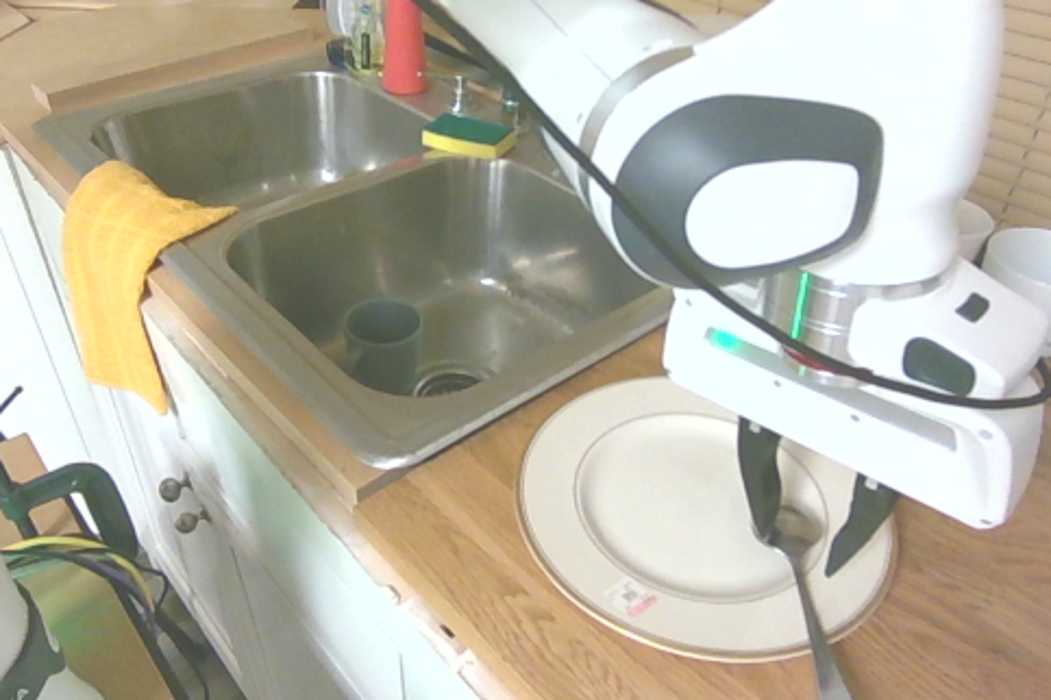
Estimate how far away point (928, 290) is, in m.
0.381
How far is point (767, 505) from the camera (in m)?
0.528
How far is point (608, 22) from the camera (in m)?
0.407
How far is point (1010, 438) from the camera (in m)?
0.373
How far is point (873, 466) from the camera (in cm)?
43.7
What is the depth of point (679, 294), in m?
0.490
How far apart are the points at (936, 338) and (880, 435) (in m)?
0.073
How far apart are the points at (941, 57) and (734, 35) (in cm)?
7.6
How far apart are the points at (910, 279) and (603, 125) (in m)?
0.152
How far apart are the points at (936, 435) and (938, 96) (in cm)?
16.4
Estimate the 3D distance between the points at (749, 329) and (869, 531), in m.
0.128
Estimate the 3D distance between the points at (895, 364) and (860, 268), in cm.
4.7
